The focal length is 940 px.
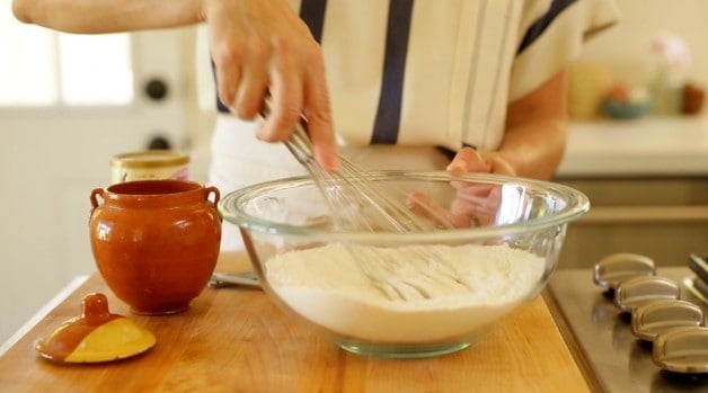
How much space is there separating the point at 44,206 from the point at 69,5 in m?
1.32

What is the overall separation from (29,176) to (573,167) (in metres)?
1.18

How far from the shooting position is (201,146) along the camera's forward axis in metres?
2.05

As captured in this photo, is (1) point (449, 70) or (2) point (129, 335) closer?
(2) point (129, 335)

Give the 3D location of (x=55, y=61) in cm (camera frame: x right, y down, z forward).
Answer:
(-65, -29, 203)

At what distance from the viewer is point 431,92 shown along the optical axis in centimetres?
108

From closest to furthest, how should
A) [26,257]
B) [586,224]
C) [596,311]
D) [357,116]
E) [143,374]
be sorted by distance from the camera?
1. [143,374]
2. [596,311]
3. [357,116]
4. [586,224]
5. [26,257]

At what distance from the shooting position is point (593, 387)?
66 cm

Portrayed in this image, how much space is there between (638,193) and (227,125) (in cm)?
91

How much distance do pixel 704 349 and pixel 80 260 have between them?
1.70 metres

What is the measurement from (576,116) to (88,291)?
1584 millimetres

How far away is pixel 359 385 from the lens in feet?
2.03

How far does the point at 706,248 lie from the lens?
1684mm

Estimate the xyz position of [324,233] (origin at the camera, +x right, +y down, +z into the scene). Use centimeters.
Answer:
(-2, 2, 59)

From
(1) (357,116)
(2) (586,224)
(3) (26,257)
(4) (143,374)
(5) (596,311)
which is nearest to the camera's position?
(4) (143,374)

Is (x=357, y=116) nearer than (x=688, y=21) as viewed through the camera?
Yes

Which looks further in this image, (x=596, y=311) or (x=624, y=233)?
(x=624, y=233)

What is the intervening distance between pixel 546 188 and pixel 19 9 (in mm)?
535

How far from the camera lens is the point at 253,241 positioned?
66 centimetres

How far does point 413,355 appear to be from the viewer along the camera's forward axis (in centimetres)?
66

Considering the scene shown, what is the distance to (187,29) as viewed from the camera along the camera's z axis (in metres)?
2.03

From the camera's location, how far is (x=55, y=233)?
83.2 inches

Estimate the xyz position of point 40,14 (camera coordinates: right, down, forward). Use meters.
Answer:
(-0.30, -0.17, 0.90)
